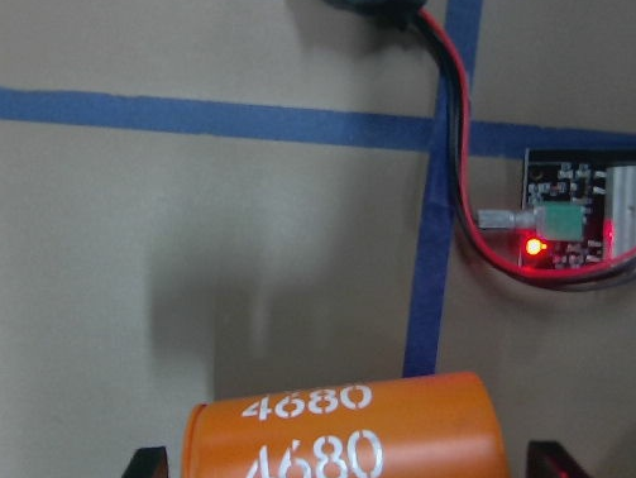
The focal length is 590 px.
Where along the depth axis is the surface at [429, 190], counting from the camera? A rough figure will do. 0.18 m
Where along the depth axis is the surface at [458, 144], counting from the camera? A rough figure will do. 0.17 m
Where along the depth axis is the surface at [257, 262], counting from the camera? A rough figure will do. 0.18 m
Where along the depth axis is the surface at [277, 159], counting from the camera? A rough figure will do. 0.17 m
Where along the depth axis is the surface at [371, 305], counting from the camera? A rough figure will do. 0.18 m
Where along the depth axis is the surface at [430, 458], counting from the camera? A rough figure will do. 0.14 m
